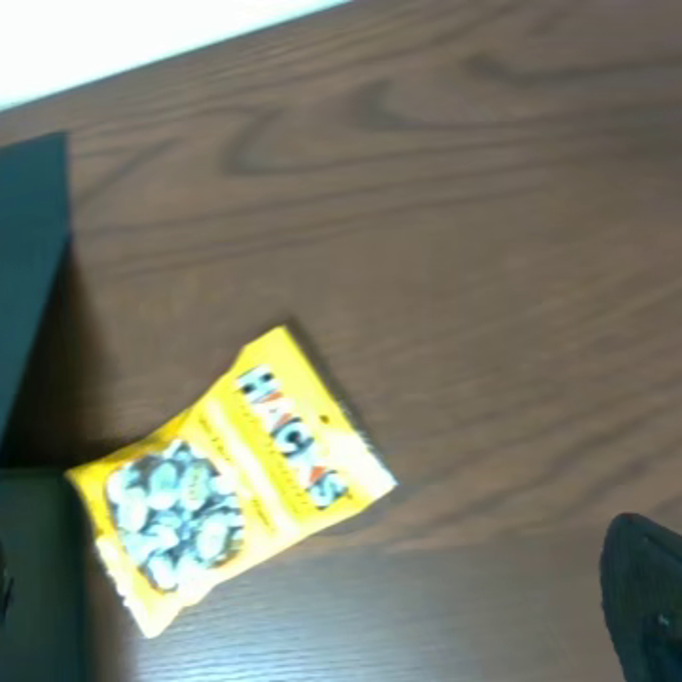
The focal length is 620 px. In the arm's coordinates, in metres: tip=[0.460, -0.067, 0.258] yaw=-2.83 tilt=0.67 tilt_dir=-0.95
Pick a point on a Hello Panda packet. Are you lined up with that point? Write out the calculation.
Hello Panda packet: at (258, 470)
Going straight down, the gripper lands at: (405, 494)
Gap right in the picture ≈ -0.079 m
Gap up in the picture ≈ 0.012 m
Picture right, in the arm's axes = (cos(yaw), sin(yaw)) = (cos(-2.83), sin(-2.83)) = (-0.952, -0.307)
Picture up, in the arm's axes = (-sin(yaw), cos(yaw)) = (0.307, -0.952)
Move = gap right * picture right + gap up * picture up = -0.079 * (-0.952, -0.307) + 0.012 * (0.307, -0.952) = (0.079, 0.013) m
Goal = tip + move = (0.460, -0.067) + (0.079, 0.013) = (0.539, -0.054) m
Distance to move = sqrt(0.079^2 + 0.013^2) = 0.080 m
Lined up (within 0.02 m)? 0.080 >= 0.02, so no
